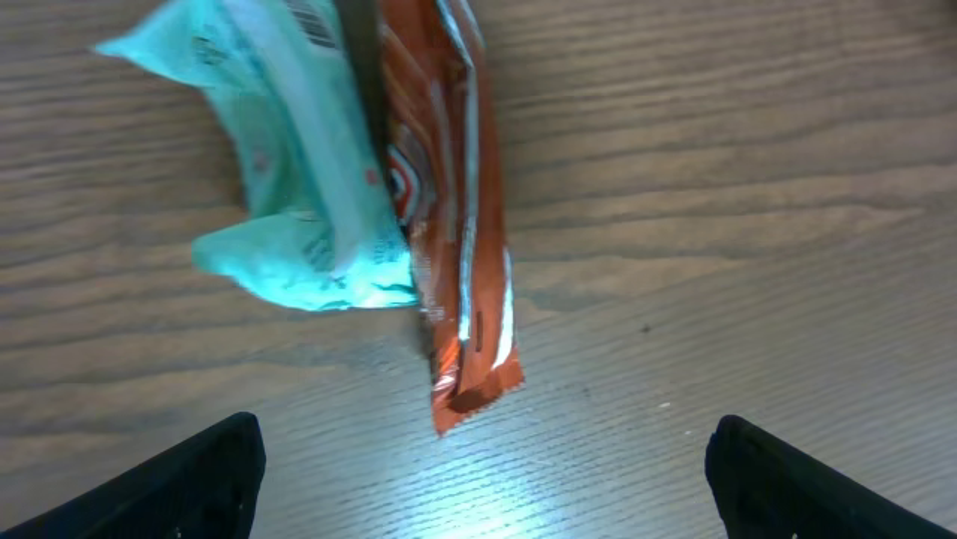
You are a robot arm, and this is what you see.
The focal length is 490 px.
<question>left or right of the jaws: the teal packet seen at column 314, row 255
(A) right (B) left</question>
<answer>B</answer>
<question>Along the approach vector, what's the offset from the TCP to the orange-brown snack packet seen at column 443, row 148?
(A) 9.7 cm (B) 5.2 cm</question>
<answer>A</answer>
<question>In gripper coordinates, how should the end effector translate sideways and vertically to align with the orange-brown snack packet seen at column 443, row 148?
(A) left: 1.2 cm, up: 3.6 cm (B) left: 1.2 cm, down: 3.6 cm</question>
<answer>A</answer>
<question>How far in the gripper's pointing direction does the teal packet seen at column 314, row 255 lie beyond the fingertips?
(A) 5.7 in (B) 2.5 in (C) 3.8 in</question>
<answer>B</answer>
